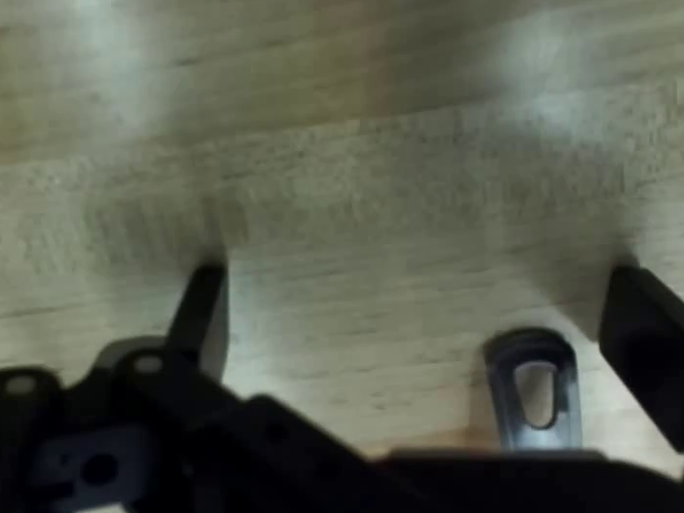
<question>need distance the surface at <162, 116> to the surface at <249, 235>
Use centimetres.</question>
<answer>About 3.1 cm</answer>
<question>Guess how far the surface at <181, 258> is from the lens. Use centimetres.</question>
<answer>About 15.1 cm</answer>
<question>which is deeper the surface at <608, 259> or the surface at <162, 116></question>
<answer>The surface at <608, 259></answer>
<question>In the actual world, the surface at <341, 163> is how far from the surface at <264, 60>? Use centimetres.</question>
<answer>About 2.6 cm</answer>
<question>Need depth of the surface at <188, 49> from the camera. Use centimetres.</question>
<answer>About 13.4 cm</answer>
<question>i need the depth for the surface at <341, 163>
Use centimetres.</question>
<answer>About 14.6 cm</answer>
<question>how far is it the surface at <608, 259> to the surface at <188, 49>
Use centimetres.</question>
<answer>About 10.0 cm</answer>
